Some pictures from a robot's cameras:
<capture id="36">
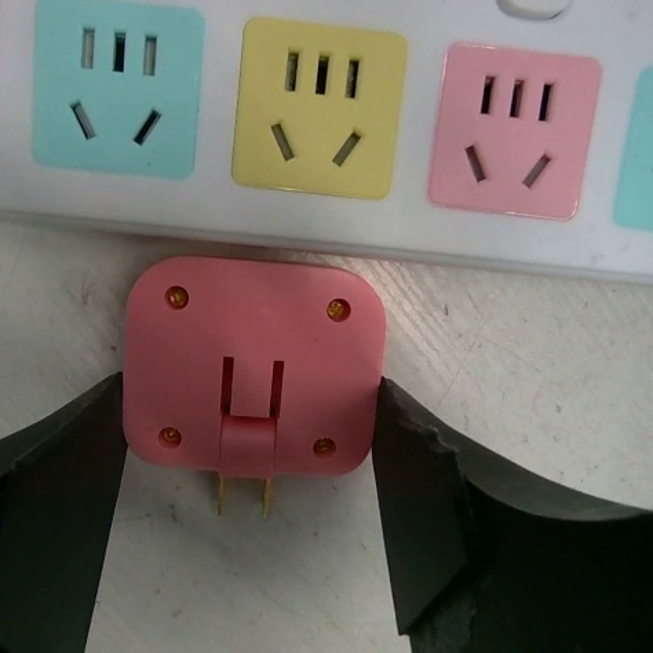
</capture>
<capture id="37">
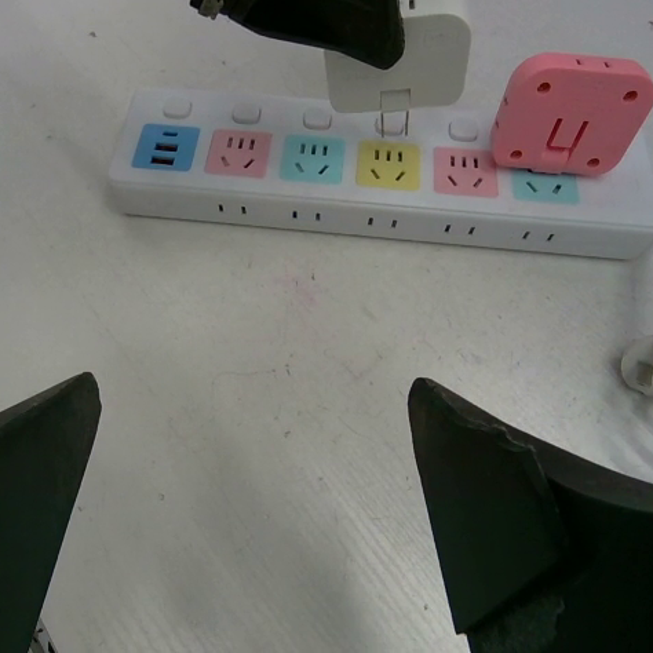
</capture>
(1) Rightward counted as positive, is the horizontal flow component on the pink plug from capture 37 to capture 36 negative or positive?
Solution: Negative.
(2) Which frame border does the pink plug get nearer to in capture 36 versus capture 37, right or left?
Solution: Left.
